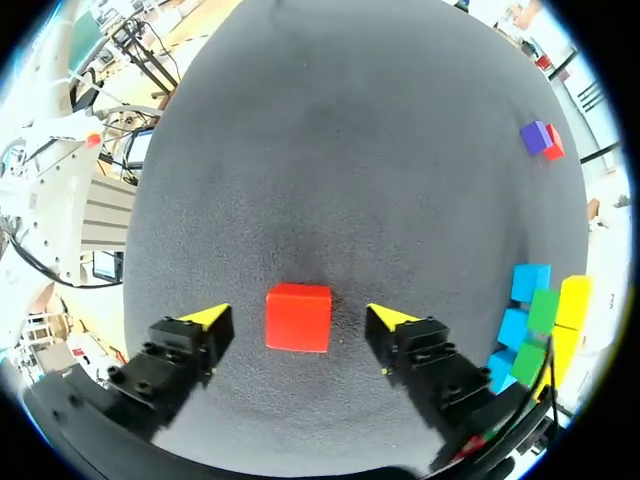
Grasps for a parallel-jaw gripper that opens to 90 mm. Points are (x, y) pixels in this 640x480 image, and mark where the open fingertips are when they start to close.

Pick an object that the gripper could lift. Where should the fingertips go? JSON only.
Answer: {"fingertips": [[257, 306], [349, 311]]}

